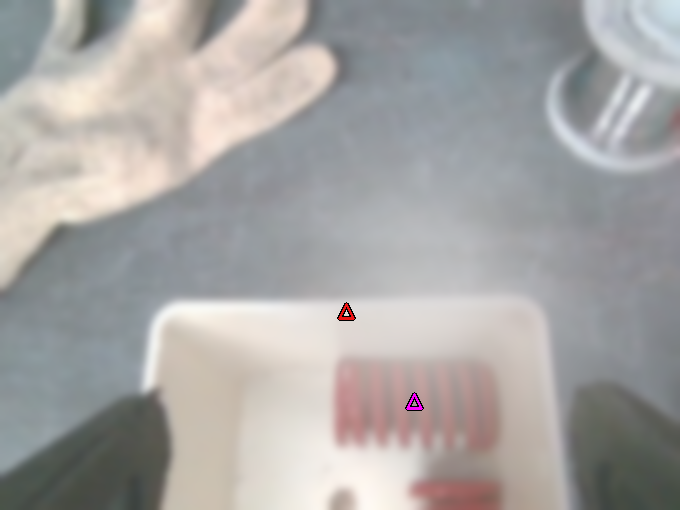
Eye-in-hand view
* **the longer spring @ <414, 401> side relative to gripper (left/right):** right
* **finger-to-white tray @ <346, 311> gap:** 0.062 m
